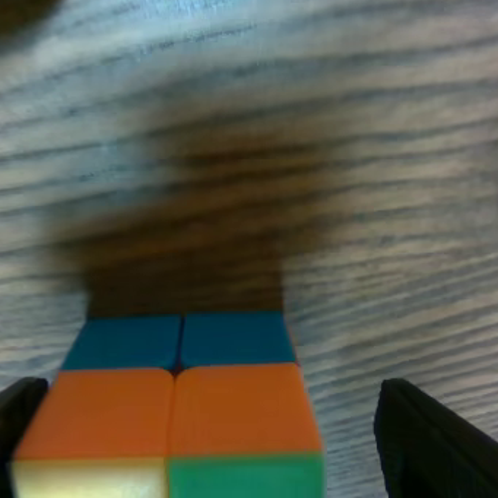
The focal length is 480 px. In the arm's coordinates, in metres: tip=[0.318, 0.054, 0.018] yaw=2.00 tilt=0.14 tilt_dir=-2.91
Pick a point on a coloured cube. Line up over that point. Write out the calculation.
Coloured cube: at (241, 338)
Going straight down, the gripper lands at: (203, 336)
Gap right in the picture ≈ 0.009 m
Gap up in the picture ≈ 0.009 m
Picture right, in the arm's axes = (cos(yaw), sin(yaw)) = (cos(2.00), sin(2.00)) = (-0.416, 0.909)
Picture up, in the arm's axes = (-sin(yaw), cos(yaw)) = (-0.909, -0.416)
Move = gap right × picture right + gap up × picture up = 0.009 × (-0.416, 0.909) + 0.009 × (-0.909, -0.416) = (-0.012, 0.004) m
Target = tip + move = (0.318, 0.054) + (-0.012, 0.004) = (0.306, 0.058) m
Length of the move = √((-0.012)² + 0.004²) = 0.013 m
Lined up before moving (within 0.02 m)? 0.013 < 0.02, so yes
